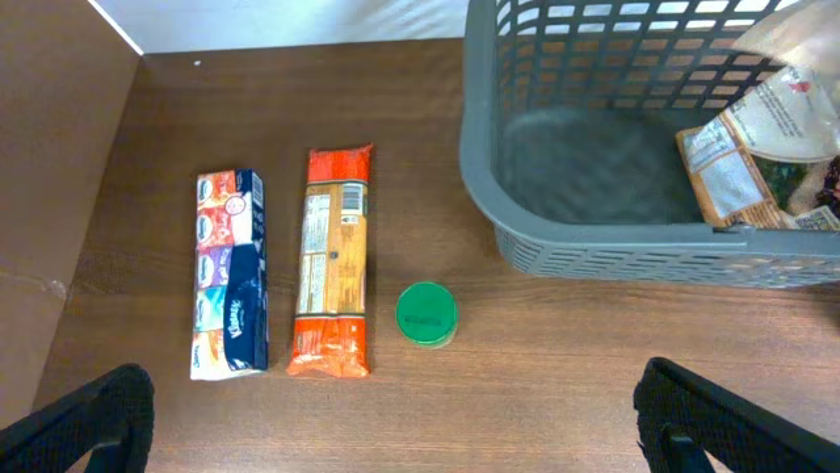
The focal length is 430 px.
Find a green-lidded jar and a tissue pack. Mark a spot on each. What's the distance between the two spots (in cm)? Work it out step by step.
Green-lidded jar: at (427, 313), depth ≈ 45.1 cm
Tissue pack: at (230, 275), depth ≈ 52.1 cm
Gap across the image ≈ 24.3 cm
Depth gap = 52.1 - 45.1 = 7.0 cm
Distance = √(gap across the image² + depth gap²) = √(24.3² + 7.0²) = 25.3 cm
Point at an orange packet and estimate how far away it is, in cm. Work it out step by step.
Location: (331, 264)
Edge pixels: (328, 374), (332, 150)
Apparent span = √((332 - 328)² + (374 - 150)²) = 224 px
Actual span ≈ 29.6 cm
Distance = focal length × actual span / apparent span = 430 × 29.6 / 224 = 56.8 cm
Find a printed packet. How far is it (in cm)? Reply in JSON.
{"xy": [735, 163], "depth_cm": 45.1}
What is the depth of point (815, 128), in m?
0.40
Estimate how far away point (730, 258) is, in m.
0.31
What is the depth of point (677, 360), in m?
0.49
